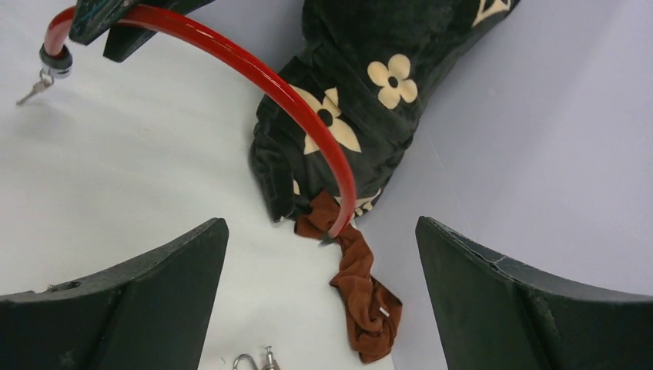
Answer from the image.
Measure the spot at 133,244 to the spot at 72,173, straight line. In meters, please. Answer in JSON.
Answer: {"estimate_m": 0.105}
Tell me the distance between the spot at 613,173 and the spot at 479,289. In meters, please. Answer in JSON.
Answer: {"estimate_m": 0.628}
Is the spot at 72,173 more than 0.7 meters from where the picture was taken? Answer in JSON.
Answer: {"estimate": false}
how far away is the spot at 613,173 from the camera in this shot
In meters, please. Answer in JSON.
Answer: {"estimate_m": 0.543}
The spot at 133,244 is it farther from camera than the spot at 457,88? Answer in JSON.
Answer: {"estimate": false}
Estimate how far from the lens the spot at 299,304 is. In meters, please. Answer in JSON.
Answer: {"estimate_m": 0.550}
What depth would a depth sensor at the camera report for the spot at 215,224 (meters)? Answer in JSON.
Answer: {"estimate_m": 0.136}
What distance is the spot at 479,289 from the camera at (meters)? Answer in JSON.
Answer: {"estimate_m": 0.090}
